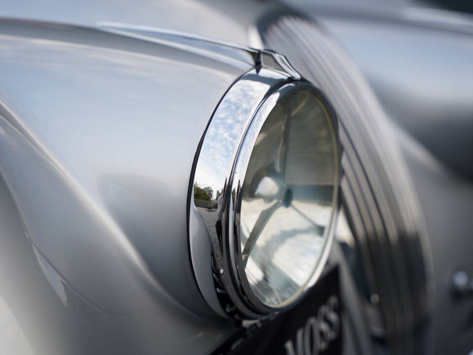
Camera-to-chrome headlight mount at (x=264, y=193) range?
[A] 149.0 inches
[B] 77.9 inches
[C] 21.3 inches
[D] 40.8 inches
C
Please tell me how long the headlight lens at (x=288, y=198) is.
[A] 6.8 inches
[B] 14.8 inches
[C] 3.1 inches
A
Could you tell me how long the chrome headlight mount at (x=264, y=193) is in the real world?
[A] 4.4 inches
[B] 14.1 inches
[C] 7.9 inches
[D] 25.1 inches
C
